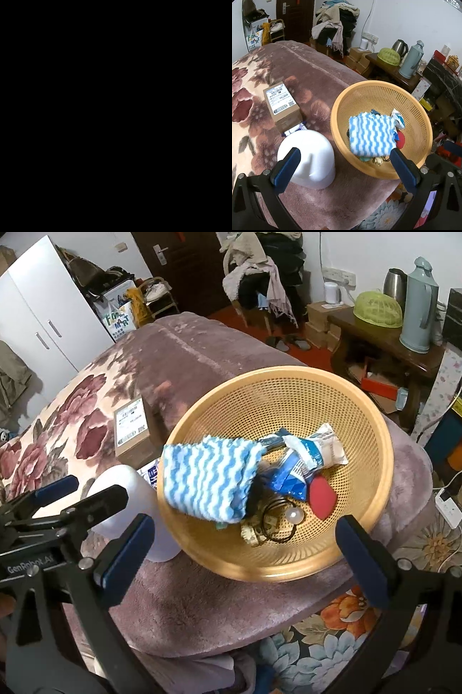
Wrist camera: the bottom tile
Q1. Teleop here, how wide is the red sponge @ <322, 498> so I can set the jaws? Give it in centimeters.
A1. ~3.5 centimeters.

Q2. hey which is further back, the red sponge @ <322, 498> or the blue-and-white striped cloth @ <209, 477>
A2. The red sponge.

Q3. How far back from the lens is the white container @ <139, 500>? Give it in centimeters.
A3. ~23.8 centimeters.

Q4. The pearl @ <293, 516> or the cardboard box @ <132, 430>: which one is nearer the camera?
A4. The pearl.

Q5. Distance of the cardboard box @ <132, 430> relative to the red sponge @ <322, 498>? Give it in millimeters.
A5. ~368 millimeters.

